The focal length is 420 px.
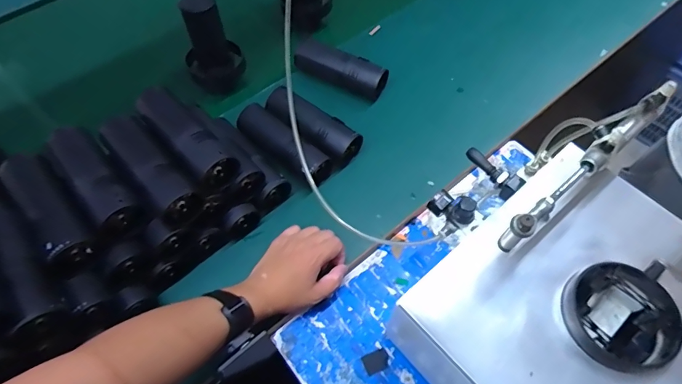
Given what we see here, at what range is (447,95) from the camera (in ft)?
2.444

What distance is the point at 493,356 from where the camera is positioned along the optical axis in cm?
40.6

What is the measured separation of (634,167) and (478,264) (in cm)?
42.7

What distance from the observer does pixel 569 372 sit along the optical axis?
387 millimetres

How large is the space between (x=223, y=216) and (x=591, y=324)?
454mm

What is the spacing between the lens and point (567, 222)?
471 millimetres

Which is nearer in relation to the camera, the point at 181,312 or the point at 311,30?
the point at 181,312

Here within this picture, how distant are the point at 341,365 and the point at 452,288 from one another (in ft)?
0.645

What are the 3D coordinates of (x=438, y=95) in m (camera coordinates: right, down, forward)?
(0.171, -0.169, 0.744)

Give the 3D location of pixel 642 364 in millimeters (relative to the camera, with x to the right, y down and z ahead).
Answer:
(280, 160, 394)

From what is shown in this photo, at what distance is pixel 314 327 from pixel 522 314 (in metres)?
0.268

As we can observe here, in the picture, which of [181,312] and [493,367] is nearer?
[493,367]

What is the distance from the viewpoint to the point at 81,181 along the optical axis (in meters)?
0.491

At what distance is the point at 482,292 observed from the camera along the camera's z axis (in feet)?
1.437

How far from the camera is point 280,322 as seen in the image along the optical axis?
55.9 cm

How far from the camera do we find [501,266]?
447mm

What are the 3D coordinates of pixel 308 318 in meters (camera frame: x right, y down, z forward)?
(-0.044, 0.171, 0.574)

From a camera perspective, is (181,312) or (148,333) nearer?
(148,333)

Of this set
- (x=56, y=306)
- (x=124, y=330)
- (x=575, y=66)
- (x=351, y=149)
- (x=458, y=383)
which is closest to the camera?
(x=124, y=330)

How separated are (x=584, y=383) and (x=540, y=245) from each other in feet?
0.444

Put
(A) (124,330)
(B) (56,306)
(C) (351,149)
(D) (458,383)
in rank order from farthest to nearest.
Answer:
(C) (351,149), (D) (458,383), (B) (56,306), (A) (124,330)

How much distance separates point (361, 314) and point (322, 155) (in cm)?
24.3

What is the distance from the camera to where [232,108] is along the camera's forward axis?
2.472 ft
